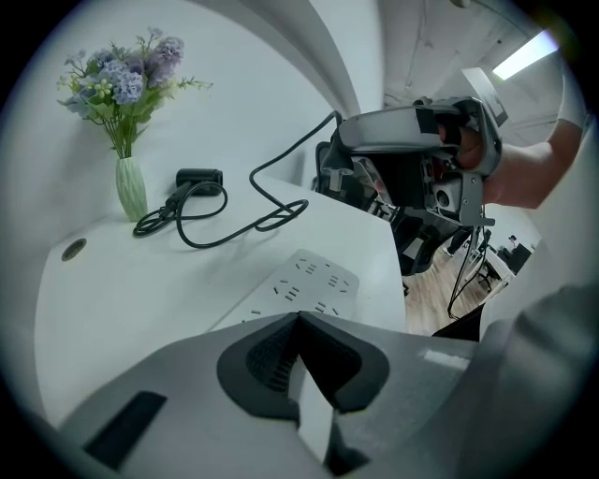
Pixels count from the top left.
The spot at pixel column 387, row 132 lies at roughly 3.0 inches from the camera.
The spot at pixel column 211, row 236 has a depth from the camera of 8.6 inches.
The spot at pixel column 194, row 176 has a depth from the camera of 11.8 inches.
